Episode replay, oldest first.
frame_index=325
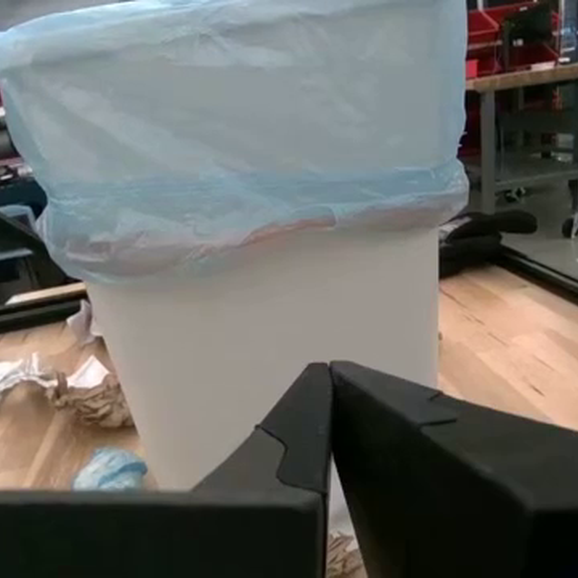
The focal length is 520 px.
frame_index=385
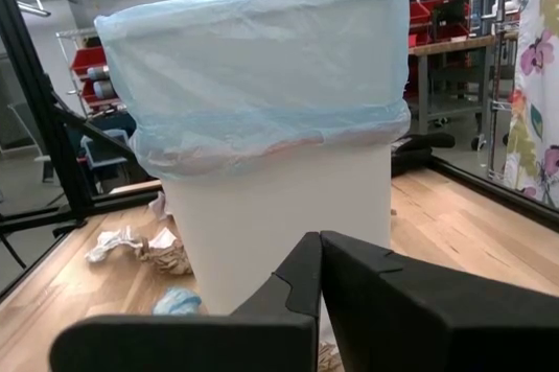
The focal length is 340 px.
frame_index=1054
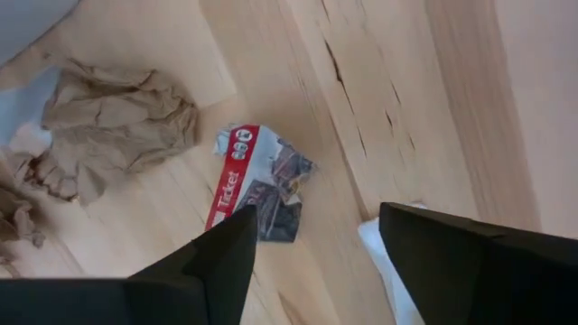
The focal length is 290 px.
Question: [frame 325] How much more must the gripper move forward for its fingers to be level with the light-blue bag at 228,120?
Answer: 0.129 meters

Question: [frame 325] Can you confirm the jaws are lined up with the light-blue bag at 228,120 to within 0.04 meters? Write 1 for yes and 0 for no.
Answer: 0

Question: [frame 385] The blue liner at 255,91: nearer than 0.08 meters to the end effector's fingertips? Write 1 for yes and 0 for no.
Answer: 0

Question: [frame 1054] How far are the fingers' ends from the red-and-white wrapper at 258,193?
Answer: 0.069 meters

